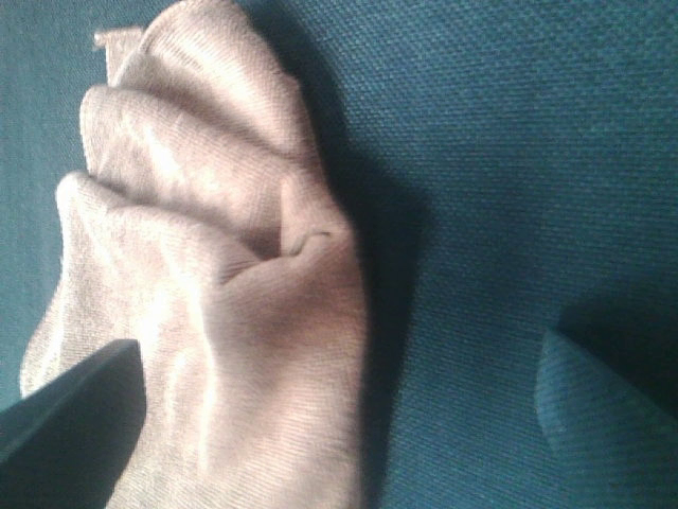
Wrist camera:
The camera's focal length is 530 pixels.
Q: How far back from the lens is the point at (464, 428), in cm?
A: ~13.1 cm
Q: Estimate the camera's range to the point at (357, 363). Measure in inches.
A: ~5.0 in
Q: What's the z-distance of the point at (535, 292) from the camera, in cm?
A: ~11.8 cm
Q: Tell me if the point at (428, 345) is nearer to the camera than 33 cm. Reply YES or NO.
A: YES
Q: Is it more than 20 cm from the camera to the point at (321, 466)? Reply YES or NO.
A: NO
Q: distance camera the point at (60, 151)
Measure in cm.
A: ~23.8 cm
